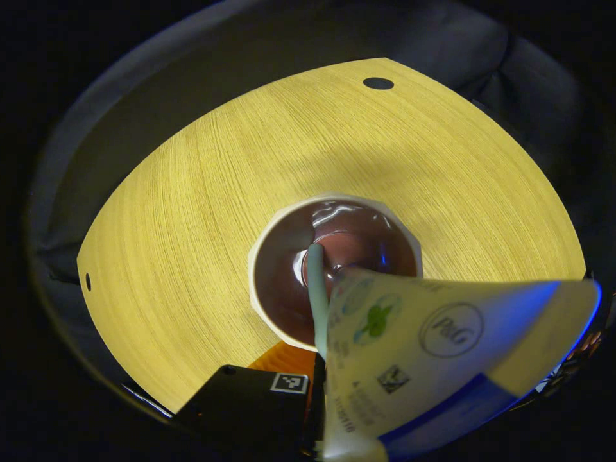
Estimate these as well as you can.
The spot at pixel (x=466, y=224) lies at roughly 8 inches from the camera.
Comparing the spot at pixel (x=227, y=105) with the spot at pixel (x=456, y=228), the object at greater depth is the spot at pixel (x=227, y=105).
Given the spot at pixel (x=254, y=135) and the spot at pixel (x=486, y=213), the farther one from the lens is the spot at pixel (x=254, y=135).
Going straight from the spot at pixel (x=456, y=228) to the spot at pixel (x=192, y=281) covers 14 inches.
